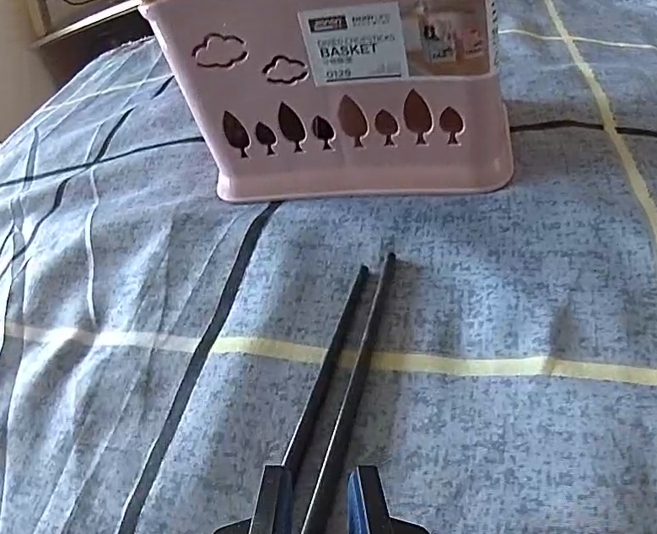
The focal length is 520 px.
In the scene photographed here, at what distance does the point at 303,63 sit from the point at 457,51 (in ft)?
0.205

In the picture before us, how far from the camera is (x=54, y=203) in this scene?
12.37 inches

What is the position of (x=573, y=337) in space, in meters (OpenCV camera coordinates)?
(0.080, 0.021, 0.155)

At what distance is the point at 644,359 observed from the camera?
0.466 ft

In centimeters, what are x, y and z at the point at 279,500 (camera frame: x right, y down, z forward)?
(-1.0, 4.8, 9.9)

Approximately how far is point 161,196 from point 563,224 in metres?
0.207

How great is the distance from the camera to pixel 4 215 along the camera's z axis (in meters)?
0.330

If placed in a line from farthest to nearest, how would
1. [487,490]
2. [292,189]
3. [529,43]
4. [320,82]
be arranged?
[529,43], [292,189], [320,82], [487,490]

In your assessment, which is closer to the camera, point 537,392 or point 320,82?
point 537,392

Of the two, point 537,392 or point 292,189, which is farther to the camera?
point 292,189

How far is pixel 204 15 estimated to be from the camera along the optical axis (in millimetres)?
194

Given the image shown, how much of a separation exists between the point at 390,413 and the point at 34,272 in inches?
8.41

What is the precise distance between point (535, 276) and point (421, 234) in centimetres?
5.0

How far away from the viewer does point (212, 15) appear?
194mm

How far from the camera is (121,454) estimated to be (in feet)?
0.529

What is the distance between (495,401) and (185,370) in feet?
0.358

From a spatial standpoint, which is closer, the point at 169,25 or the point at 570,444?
the point at 570,444

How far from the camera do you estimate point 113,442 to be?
6.51 inches

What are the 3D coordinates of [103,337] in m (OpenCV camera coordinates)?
(-0.096, 0.028, 0.206)

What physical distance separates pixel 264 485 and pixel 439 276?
0.111 metres

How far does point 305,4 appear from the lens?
0.184 meters

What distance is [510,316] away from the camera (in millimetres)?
167

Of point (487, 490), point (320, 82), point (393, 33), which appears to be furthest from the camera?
point (320, 82)
